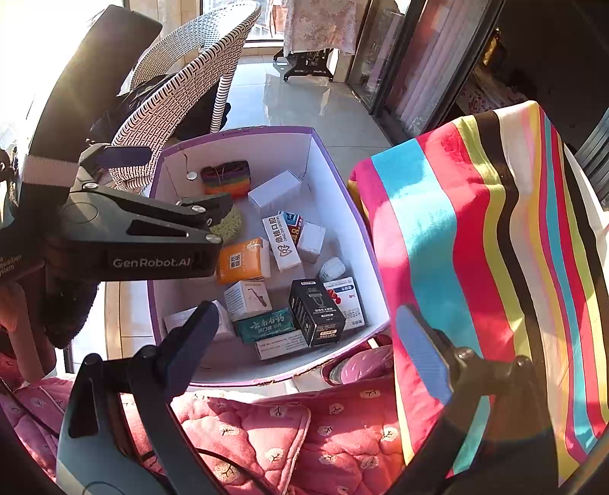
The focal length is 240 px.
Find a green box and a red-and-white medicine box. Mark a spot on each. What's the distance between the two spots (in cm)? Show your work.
Green box: pixel (266, 324), depth ~ 27.0 cm
Red-and-white medicine box: pixel (344, 300), depth ~ 28.7 cm
Difference across the image ~ 10.1 cm
Depth difference = 28.7 - 27.0 = 1.7 cm
Total distance = sqrt(difference across the image**2 + depth difference**2) = sqrt(10.1**2 + 1.7**2) = 10.2 cm
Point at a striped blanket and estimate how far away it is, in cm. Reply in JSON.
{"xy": [475, 243], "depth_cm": 21.9}
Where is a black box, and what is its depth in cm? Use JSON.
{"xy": [315, 308], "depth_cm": 24.9}
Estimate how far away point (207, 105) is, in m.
0.44
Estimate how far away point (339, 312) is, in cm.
24.8
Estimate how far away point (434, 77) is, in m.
0.90
